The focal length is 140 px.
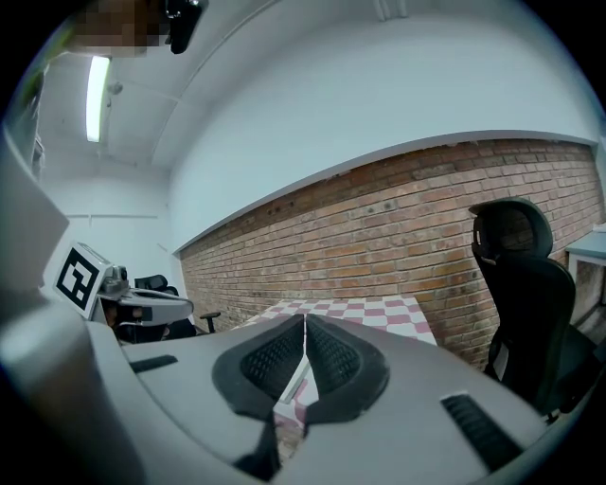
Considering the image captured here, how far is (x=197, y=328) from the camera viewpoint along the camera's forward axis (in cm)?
197.3

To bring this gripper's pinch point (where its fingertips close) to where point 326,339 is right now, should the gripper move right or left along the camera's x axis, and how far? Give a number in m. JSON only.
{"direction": "right", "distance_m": 0.020}

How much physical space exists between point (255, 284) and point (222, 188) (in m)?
0.845

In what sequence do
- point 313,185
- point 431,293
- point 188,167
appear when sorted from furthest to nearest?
point 188,167 > point 313,185 > point 431,293

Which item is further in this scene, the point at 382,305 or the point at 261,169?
the point at 261,169

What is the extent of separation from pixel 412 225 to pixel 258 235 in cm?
97.3

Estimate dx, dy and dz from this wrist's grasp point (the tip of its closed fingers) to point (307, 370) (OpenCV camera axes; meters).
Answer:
(0.014, 0.277, 0.191)

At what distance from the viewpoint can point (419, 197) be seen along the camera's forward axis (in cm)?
55.4

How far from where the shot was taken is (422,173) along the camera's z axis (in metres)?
0.534

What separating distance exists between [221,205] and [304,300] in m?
0.993

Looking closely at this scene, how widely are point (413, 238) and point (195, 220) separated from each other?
6.254 ft

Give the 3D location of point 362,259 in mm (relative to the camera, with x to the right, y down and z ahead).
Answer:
(297, 83, 704)

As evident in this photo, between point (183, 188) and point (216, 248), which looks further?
point (183, 188)

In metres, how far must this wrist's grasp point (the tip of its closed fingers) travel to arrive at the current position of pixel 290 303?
0.818

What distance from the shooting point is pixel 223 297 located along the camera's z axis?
1365 mm

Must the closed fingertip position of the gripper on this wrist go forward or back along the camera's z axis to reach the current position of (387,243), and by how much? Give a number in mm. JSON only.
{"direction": "forward", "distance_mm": 534}

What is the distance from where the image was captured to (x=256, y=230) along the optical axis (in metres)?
1.062

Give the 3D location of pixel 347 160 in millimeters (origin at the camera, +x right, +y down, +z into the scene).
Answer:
(196, -379, 590)

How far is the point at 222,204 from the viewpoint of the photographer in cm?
105.9

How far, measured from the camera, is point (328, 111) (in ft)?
1.999

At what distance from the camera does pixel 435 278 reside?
53.1cm

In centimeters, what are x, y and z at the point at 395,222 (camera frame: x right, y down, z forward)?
(43.8, -10.1, 61.9)

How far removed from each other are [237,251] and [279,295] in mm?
555

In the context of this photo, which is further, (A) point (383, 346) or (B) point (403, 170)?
(B) point (403, 170)

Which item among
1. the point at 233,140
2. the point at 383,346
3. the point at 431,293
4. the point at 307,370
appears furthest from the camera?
the point at 233,140

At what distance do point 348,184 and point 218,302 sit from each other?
175.4cm

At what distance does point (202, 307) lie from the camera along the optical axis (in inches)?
68.13
